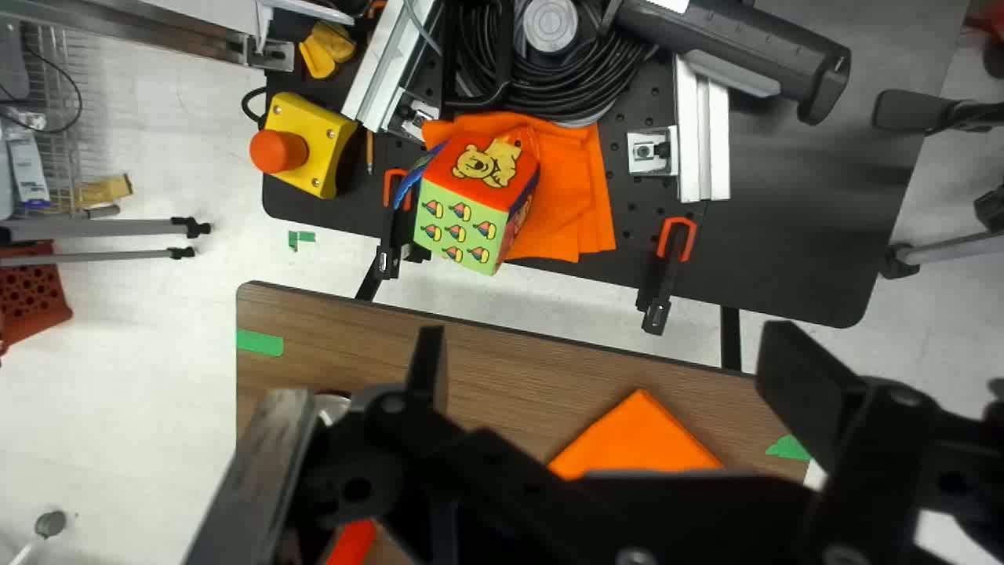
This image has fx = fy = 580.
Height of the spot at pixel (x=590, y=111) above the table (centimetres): 1.9
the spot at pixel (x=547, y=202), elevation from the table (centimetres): 1.6
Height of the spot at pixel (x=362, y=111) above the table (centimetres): 2.7
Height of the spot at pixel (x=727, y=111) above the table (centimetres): 1.7
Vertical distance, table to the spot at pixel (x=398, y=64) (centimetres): 2.3
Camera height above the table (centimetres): 55.3
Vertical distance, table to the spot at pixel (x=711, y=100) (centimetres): 1.9
